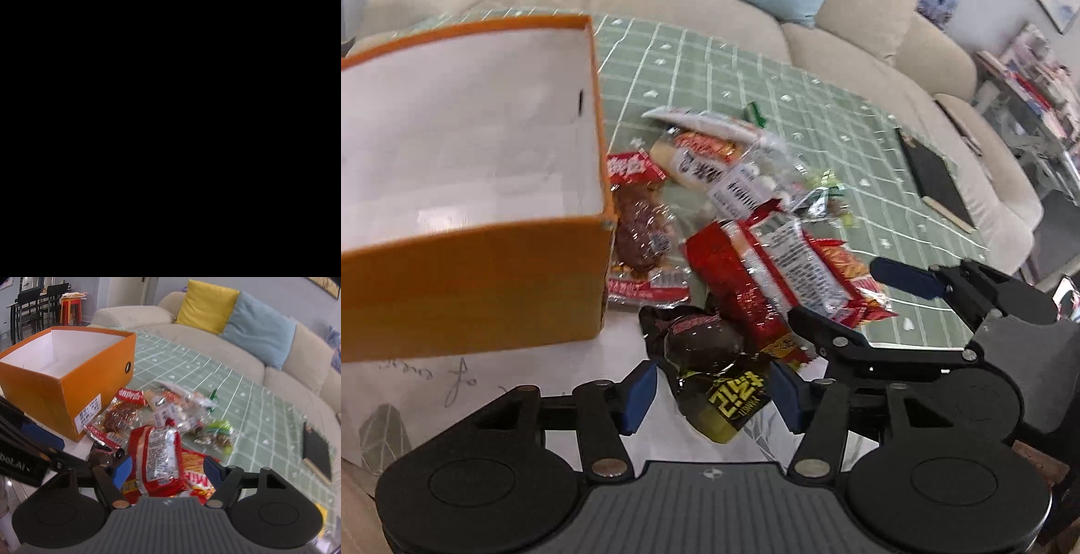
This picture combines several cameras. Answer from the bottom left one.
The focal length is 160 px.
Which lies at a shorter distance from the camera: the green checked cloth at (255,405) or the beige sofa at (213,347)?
It's the green checked cloth.
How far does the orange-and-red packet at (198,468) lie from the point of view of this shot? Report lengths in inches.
The camera is 7.0 in from the orange-and-red packet at (198,468).
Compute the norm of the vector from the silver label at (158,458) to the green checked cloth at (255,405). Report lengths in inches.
14.0 in
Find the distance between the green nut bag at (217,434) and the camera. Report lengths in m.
That's 0.239 m.
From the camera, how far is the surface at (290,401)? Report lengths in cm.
Maybe 48.8 cm.
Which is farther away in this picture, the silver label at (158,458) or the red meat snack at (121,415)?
The red meat snack.
